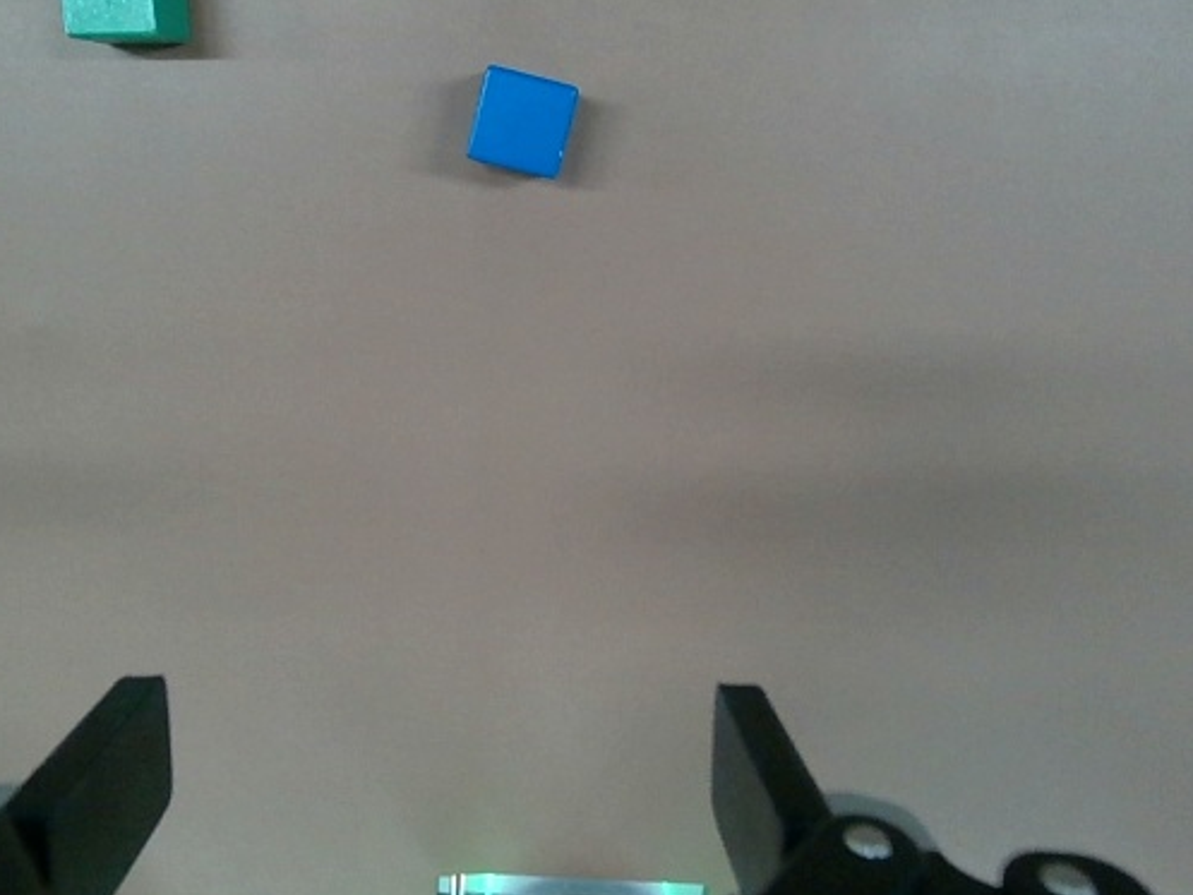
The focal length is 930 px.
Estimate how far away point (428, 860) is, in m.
0.675
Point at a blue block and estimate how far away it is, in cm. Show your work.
Position in the image: (524, 113)
Edge pixels: (510, 169), (534, 74)
Span in pixels = sqrt((534 - 510)^2 + (169 - 74)^2) = 98 px
True span: about 5.1 cm
Distance = focal length * true span / span in pixels = 930 * 5.1 / 98 = 48.4 cm
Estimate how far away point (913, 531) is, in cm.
60.3
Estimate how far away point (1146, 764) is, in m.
0.648
